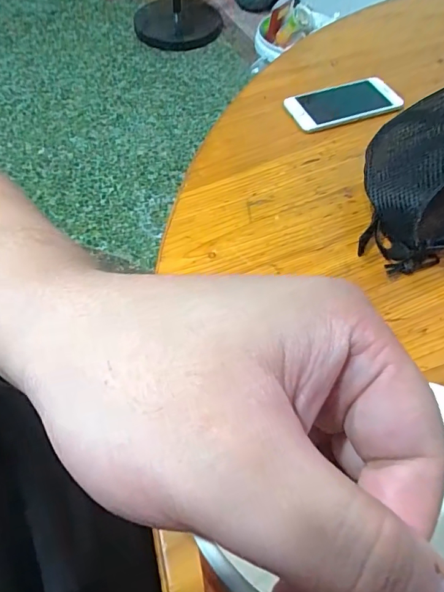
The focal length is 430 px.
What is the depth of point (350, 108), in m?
0.499
